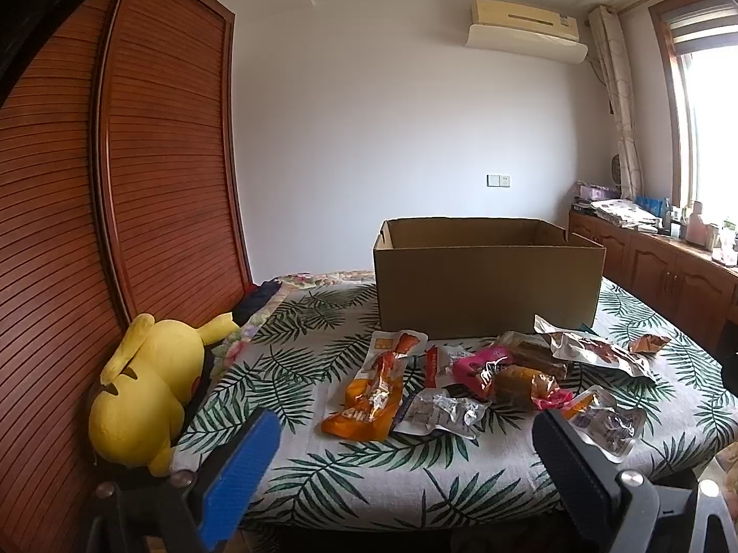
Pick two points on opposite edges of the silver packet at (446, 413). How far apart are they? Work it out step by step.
True size ≈ 7.0 cm
Edges: (406, 409), (483, 417)
Apparent size = √((483 − 406)² + (417 − 409)²) = 77 px
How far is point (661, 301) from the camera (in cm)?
125.8
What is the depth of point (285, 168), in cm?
196.9
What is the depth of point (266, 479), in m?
0.211
